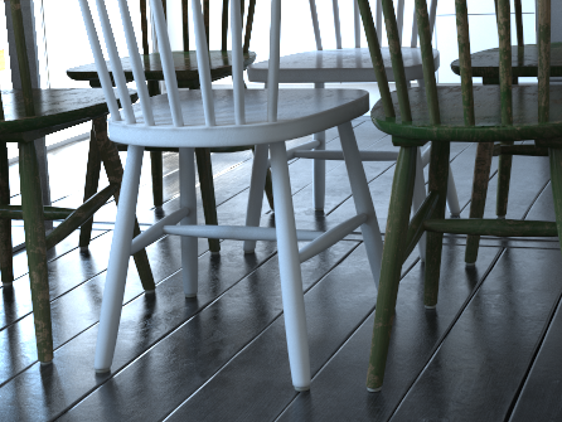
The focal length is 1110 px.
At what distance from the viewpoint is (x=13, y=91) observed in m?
2.41

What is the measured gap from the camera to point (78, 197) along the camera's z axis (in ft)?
11.1

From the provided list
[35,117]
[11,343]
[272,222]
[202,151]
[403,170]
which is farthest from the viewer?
[272,222]

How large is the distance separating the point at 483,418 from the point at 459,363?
0.22 metres

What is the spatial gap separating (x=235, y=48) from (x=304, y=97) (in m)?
0.33

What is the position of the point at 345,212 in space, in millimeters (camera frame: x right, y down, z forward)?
(174, 2, 2991)

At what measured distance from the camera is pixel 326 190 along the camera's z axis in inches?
128

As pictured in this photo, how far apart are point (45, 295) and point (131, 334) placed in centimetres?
20

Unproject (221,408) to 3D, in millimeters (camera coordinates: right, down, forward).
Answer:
(-93, 311, 1837)

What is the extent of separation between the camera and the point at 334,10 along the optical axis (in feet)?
9.39

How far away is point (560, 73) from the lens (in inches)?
90.1

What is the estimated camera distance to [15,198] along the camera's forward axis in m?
3.43

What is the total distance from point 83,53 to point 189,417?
13110mm

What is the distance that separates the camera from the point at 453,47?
4.19 metres

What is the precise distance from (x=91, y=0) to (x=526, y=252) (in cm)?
1239

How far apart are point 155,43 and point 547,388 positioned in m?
2.93

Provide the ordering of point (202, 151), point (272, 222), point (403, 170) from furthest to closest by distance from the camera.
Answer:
point (272, 222)
point (202, 151)
point (403, 170)

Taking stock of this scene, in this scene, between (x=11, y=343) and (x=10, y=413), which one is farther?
(x=11, y=343)

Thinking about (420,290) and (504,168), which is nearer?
(420,290)

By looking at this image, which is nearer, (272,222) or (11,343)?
(11,343)

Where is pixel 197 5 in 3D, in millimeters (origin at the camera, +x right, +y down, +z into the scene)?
(-132, -322, 1731)

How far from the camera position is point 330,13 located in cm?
434

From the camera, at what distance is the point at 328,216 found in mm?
2968
